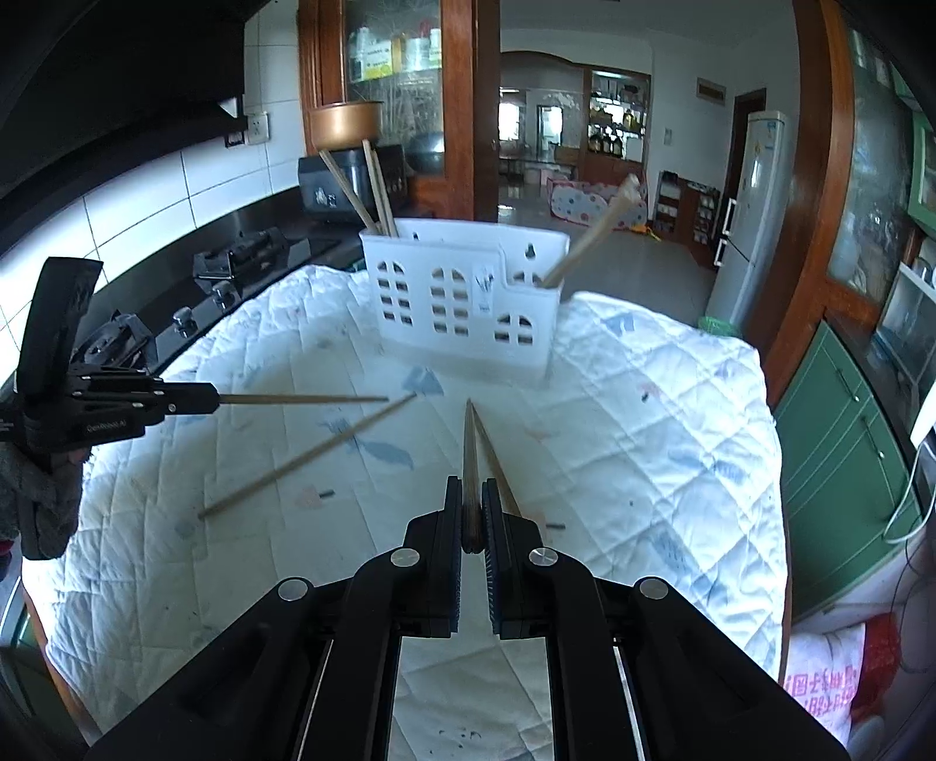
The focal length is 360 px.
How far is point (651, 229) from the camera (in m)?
3.429
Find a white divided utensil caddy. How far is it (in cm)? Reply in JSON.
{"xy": [460, 302], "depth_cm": 32.3}
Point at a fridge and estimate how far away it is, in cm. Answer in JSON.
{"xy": [749, 257], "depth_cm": 130.4}
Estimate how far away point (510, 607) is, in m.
0.065
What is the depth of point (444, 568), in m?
0.074
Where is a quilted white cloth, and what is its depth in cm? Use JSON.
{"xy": [648, 445], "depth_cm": 30.2}
